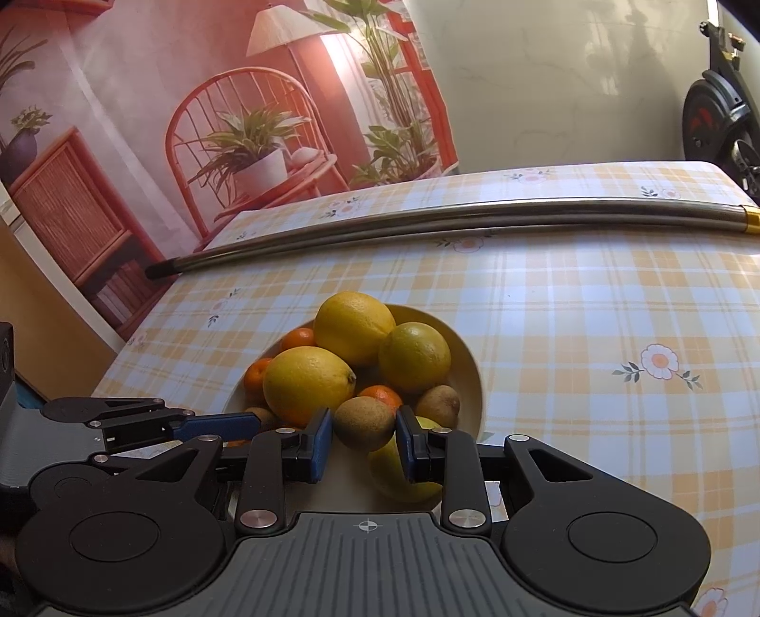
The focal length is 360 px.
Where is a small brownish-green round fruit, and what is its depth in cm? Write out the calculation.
Pixel: (362, 423)
Endpoints: (343, 443), (384, 403)
Apparent size = √((384 − 343)² + (443 − 403)²) = 57 px
Real size ≈ 2.3 cm
Depth = focal length × real size / apparent size = 360 × 2.3 / 57 = 14.5 cm
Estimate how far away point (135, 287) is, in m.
0.696
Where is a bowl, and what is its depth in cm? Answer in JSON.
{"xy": [346, 489], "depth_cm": 20.8}
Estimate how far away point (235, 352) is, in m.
0.359
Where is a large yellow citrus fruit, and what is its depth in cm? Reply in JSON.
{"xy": [304, 380], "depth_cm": 21.9}
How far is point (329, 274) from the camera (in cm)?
39.4
